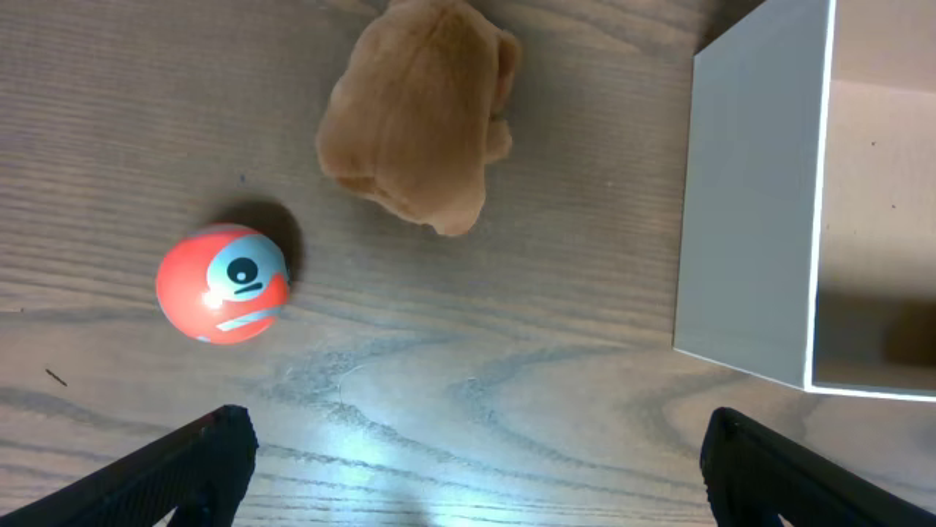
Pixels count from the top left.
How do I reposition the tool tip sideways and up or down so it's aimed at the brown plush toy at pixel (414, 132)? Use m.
left: 0.025 meters, up: 0.033 meters
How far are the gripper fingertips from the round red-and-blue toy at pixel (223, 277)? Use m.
0.164 meters
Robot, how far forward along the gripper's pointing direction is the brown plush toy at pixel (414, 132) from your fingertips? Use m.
0.138 meters
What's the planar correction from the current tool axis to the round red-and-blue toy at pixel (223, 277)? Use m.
left: 0.112 meters, down: 0.027 meters
